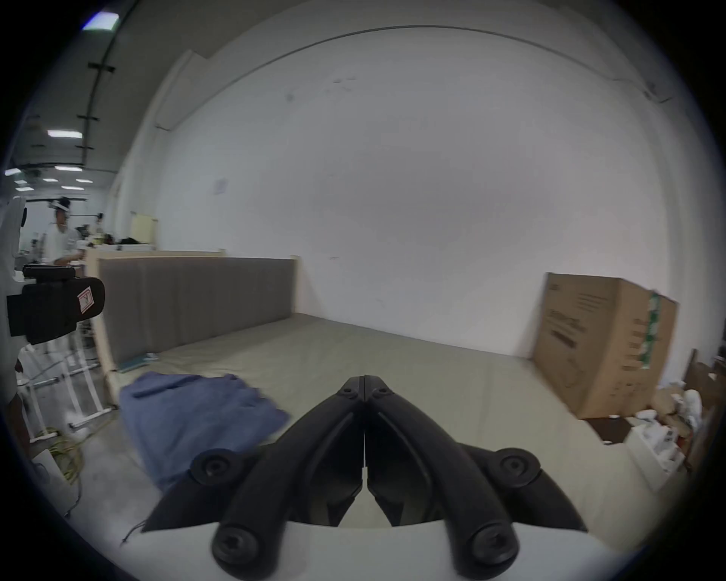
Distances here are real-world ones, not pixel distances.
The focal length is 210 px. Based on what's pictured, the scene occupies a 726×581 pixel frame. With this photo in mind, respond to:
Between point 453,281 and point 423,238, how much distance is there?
28.3 centimetres

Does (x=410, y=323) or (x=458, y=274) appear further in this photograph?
(x=410, y=323)

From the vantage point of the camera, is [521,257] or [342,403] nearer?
[342,403]

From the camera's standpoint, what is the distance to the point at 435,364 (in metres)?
0.859

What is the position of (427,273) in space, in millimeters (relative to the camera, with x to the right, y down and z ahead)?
(354, -94, 1138)

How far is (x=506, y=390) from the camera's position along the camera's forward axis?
641 mm

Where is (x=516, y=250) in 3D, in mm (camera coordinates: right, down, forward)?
(830, -217, 953)

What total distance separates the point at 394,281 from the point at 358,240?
323mm

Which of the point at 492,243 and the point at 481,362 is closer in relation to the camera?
the point at 481,362

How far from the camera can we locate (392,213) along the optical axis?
1.167 metres

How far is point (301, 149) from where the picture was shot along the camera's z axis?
1321mm

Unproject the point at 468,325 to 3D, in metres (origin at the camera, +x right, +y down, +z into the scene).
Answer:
(0.583, 0.189, 1.082)

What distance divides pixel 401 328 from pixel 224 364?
923mm

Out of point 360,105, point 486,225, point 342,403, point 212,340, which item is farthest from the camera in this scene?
point 360,105

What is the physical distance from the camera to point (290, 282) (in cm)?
129.9

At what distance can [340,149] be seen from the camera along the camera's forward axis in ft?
4.023

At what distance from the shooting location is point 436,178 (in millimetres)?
1059

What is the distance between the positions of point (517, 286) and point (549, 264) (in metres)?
0.244

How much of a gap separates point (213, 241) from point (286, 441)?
7.420 ft

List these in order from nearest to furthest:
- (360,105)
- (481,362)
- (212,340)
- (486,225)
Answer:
1. (212,340)
2. (481,362)
3. (486,225)
4. (360,105)

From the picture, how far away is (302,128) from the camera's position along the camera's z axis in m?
1.304

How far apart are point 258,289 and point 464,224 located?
3.782 ft

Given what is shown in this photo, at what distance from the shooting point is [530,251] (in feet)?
3.029
